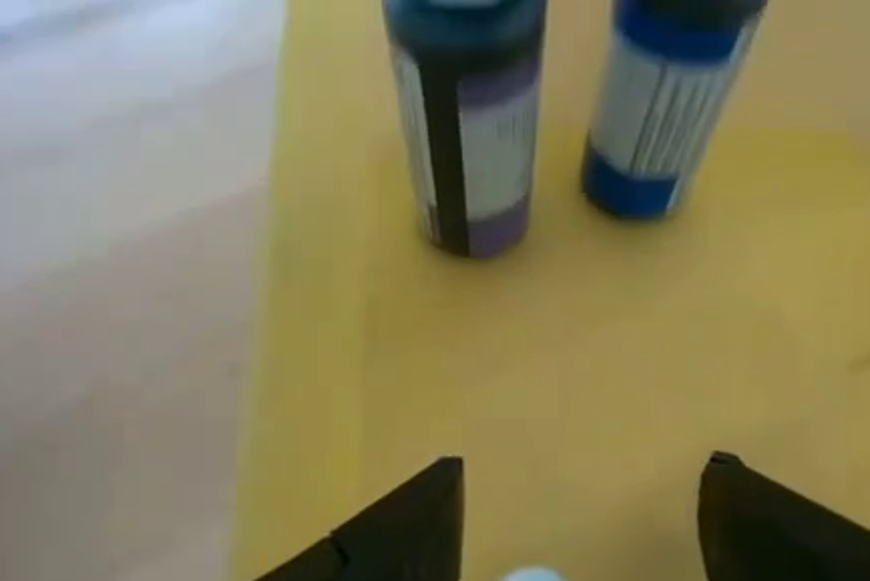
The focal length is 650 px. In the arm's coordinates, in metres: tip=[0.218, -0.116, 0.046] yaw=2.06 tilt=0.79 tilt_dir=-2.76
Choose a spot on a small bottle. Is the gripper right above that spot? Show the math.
Small bottle: pixel (465, 41)
Spot straight below the gripper: (518, 544)
Offset right in the picture ≈ -0.019 m
Offset up in the picture ≈ 0.083 m
Picture right, in the arm's axes = (cos(yaw), sin(yaw)) = (cos(2.06), sin(2.06)) = (-0.470, 0.883)
Picture up, in the arm's axes = (-sin(yaw), cos(yaw)) = (-0.883, -0.470)
Move = offset right × picture right + offset up × picture up = -0.019 × (-0.470, 0.883) + 0.083 × (-0.883, -0.470) = (-0.064, -0.056) m
Goal = tip + move = (0.218, -0.116) + (-0.064, -0.056) = (0.154, -0.172) m
Distance to move = √((-0.064)² + (-0.056)²) = 0.085 m
Lined up (within 0.02 m)? 0.085 ≥ 0.02, so no
